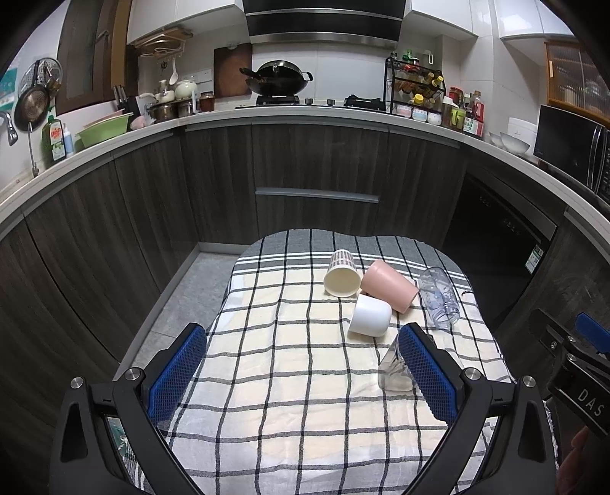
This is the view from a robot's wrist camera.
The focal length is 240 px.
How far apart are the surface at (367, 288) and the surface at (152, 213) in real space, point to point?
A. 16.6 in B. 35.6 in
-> B.
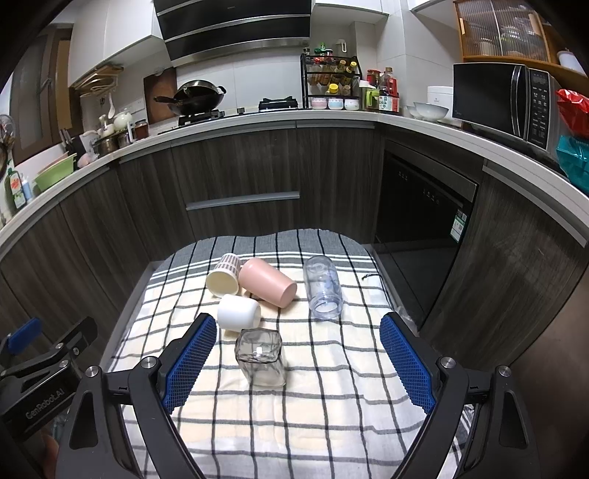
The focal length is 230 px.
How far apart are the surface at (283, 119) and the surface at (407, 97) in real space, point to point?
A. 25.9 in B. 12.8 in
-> A.
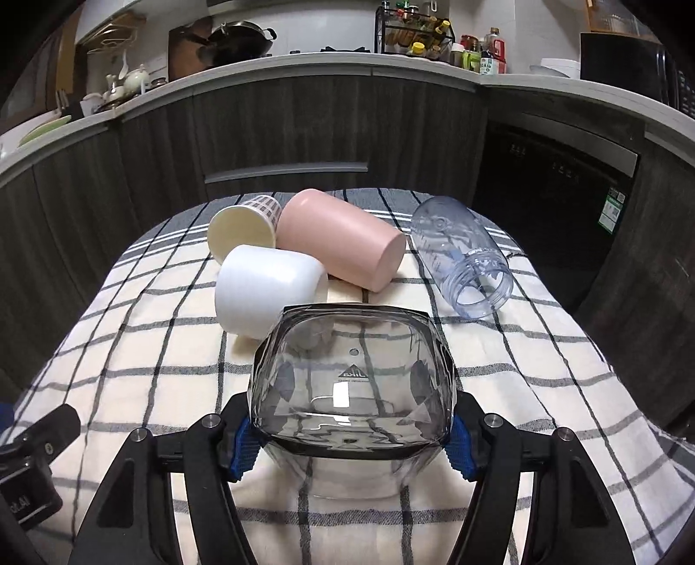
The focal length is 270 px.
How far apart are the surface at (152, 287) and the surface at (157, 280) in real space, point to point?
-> 0.5 in
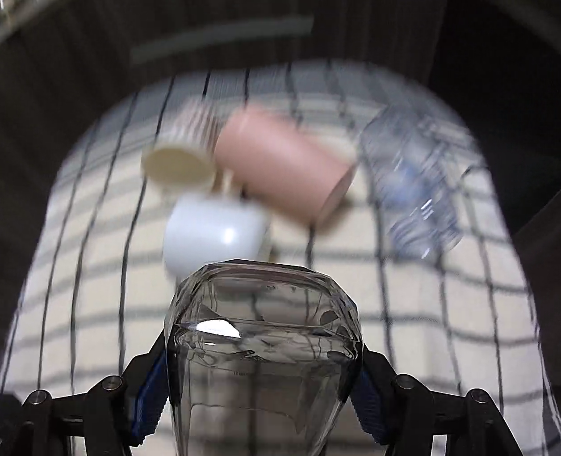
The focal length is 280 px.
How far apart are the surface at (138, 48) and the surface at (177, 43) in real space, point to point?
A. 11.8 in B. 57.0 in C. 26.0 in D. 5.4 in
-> D.
